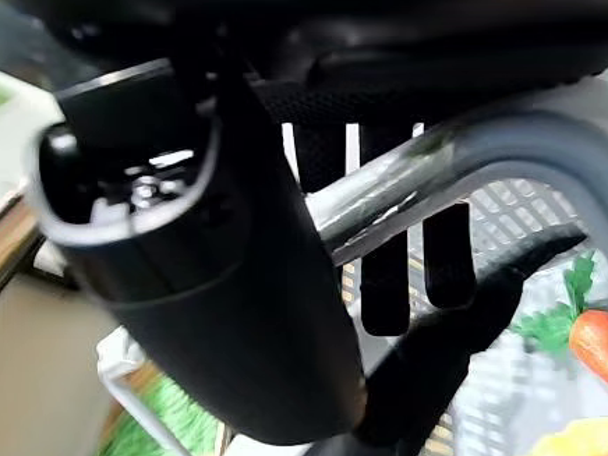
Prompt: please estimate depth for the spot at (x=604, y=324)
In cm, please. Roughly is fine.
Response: 29

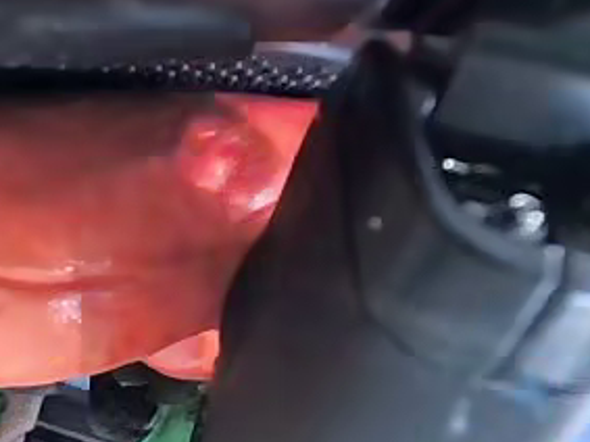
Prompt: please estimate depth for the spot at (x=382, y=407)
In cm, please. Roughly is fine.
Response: 6

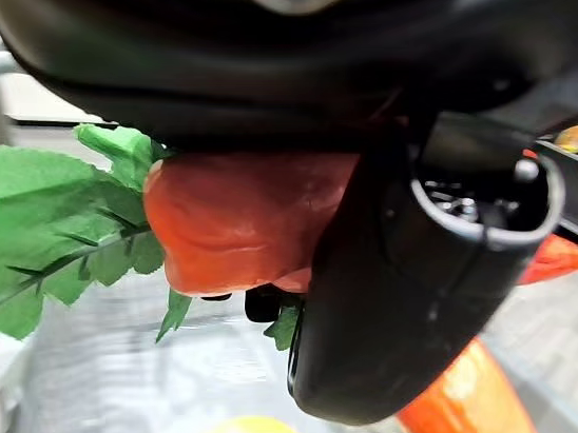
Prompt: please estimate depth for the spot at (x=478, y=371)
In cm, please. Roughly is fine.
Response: 10

